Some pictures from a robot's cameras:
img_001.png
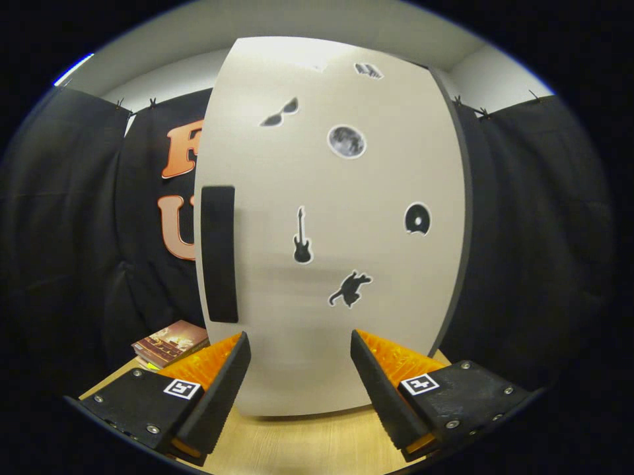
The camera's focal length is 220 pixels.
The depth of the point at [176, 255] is 720 mm.
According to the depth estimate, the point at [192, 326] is 573 mm from the camera.
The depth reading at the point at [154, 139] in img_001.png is 707 mm.
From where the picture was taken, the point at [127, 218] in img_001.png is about 703 mm away.
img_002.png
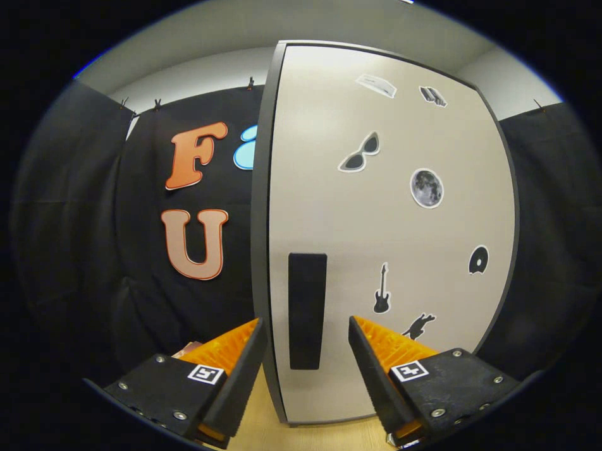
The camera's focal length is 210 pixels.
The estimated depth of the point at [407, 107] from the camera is 186 mm.
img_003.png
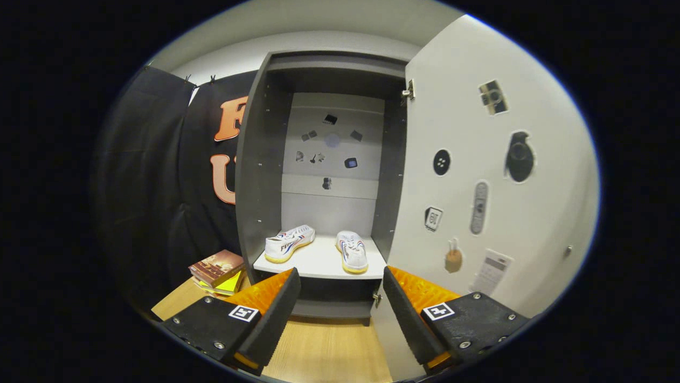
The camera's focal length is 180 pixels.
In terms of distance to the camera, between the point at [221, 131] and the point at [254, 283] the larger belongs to the point at [221, 131].
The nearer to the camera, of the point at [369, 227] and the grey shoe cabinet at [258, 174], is the grey shoe cabinet at [258, 174].
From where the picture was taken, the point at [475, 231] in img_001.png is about 765 mm away.
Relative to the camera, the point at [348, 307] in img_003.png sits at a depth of 440 mm.
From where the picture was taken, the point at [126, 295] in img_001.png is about 670 mm away.
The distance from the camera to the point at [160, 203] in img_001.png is 712 mm.
